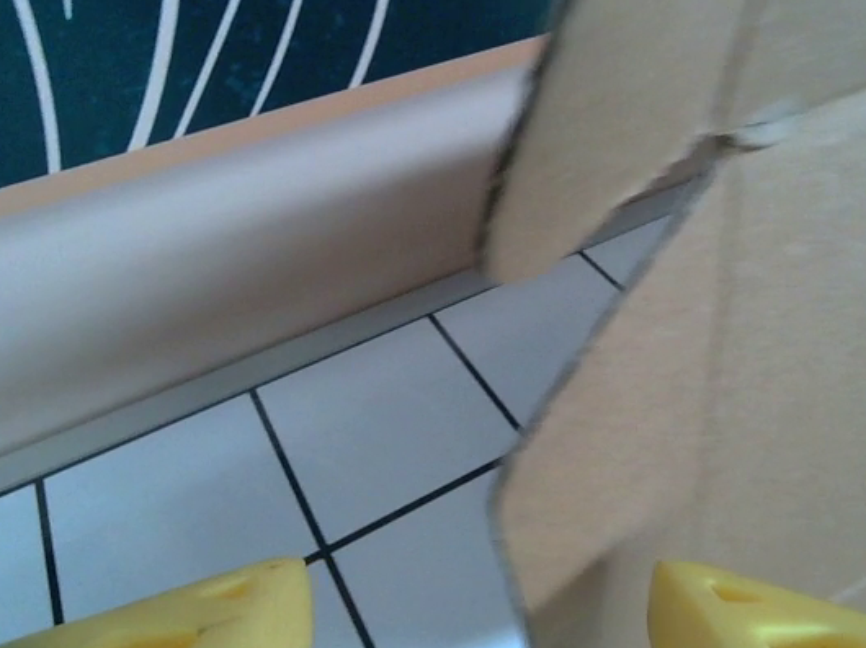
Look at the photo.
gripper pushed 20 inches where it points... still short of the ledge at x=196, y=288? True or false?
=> False
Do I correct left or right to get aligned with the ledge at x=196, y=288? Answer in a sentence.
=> To grasp the ledge at x=196, y=288, the jaws have to slide left.
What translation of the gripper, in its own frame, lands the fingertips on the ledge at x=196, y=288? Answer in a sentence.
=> In the tool frame, the offset from the fingertips to the ledge at x=196, y=288 is 5.3 inches to the left, 1.5 inches down and 8.9 inches forward.
